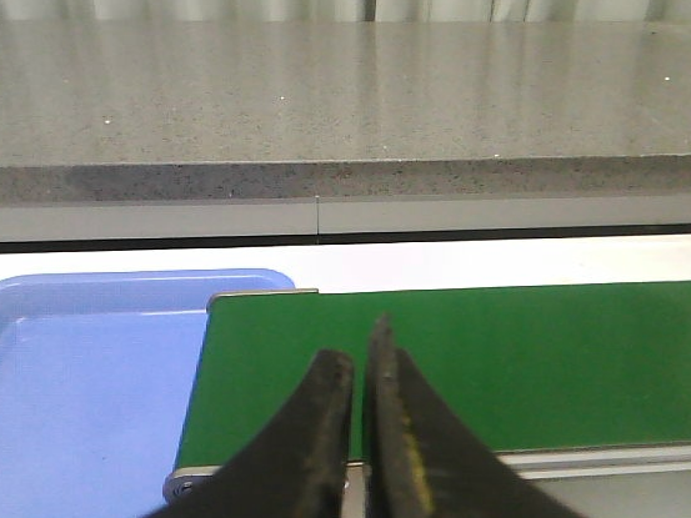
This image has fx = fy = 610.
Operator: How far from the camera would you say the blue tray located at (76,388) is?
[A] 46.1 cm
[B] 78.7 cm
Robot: A
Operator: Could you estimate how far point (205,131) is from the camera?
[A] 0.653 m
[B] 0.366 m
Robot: A
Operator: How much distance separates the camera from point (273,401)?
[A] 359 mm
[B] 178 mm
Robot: A
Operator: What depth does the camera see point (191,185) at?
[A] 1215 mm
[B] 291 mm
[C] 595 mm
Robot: C
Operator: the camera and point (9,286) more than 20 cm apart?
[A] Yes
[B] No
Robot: A
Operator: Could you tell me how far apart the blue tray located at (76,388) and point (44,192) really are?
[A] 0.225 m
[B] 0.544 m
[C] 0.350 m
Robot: A
